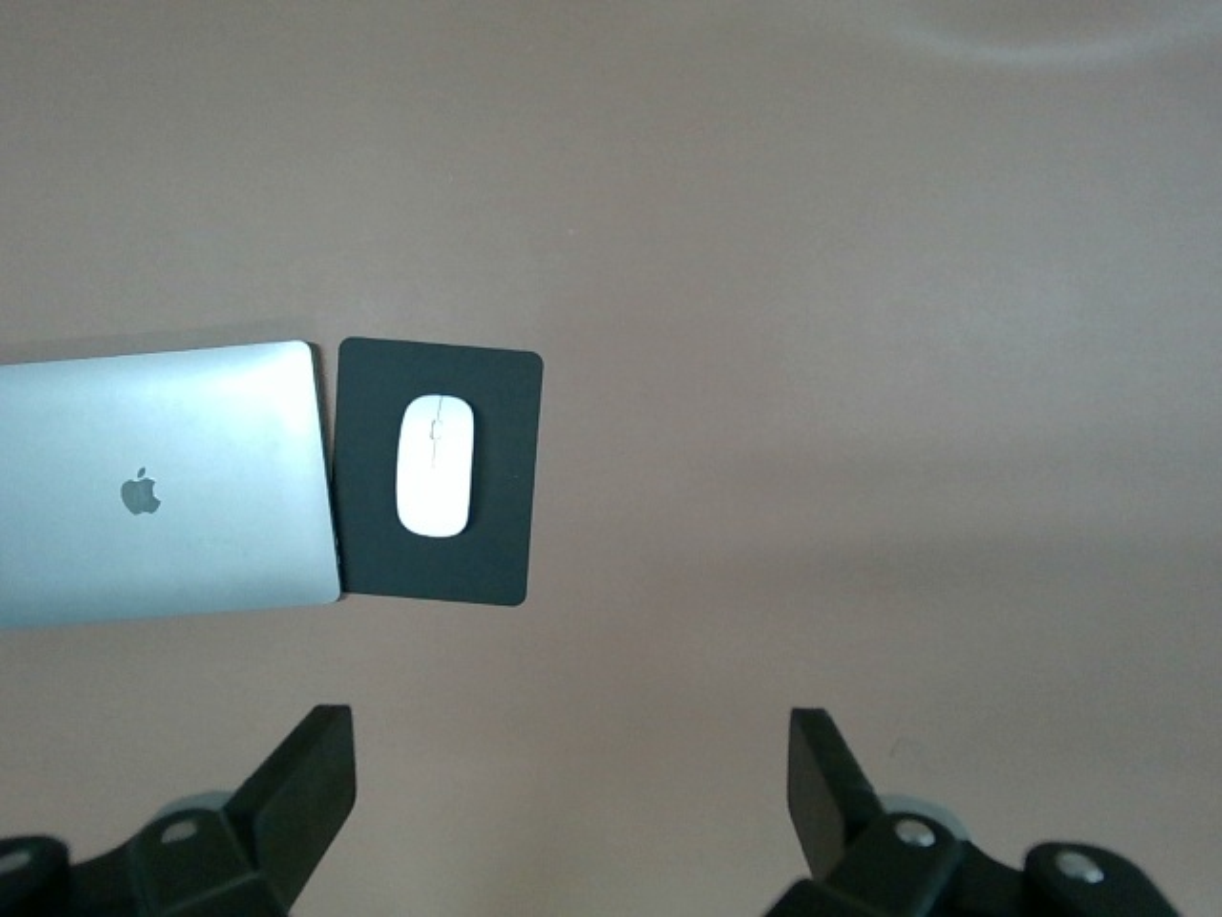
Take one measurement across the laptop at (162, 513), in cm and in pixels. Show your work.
True span: about 20.8 cm
Endpoints: (150, 354), (170, 613)
Span in the image = sqrt((170 - 150)^2 + (613 - 354)^2) = 260 px
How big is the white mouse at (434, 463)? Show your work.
True span: about 11.3 cm
Endpoints: (431, 535), (438, 394)
Span in the image = sqrt((438 - 431)^2 + (535 - 394)^2) = 141 px
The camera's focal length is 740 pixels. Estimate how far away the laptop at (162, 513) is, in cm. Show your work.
Distance from the camera = focal length * true span / span in the image = 740 * 20.8 / 260 = 59.2 cm
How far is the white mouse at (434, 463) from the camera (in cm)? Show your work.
Distance from the camera = focal length * true span / span in the image = 740 * 11.3 / 141 = 59.3 cm
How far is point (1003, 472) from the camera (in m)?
0.607
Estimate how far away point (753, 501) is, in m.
0.606
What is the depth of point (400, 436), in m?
0.587
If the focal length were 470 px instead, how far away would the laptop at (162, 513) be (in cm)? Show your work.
Distance from the camera = focal length * true span / span in the image = 470 * 20.8 / 260 = 37.6 cm
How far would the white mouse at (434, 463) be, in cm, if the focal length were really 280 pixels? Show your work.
Distance from the camera = focal length * true span / span in the image = 280 * 11.3 / 141 = 22.4 cm
